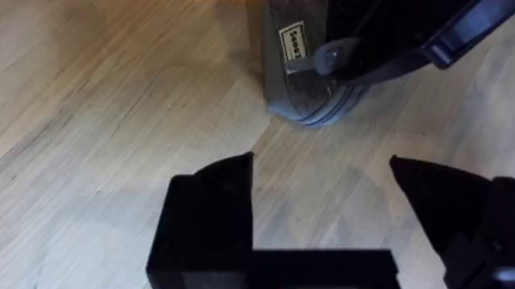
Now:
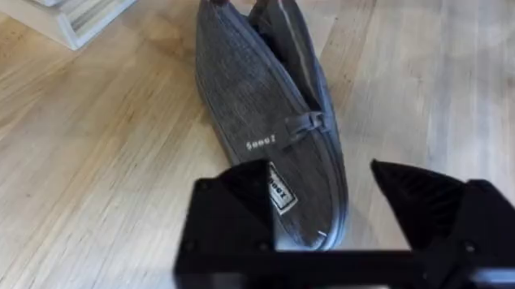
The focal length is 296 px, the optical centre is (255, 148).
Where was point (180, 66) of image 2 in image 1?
out of view
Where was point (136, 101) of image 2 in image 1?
out of view
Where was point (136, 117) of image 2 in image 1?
out of view
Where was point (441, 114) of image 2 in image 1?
[500, 54]
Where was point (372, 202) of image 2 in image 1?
[404, 111]
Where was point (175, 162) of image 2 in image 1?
[229, 19]
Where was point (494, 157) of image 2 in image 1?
out of view
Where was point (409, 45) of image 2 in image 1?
out of view
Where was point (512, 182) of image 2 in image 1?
out of view
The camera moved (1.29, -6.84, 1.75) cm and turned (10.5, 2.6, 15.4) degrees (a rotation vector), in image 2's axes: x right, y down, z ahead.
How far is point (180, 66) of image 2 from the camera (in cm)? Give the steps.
Match in image 1: out of view, so can't triangulate
Estimated depth ≈ 31.5 cm
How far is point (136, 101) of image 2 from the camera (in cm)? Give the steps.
Match in image 1: out of view, so can't triangulate
Estimated depth ≈ 28.9 cm
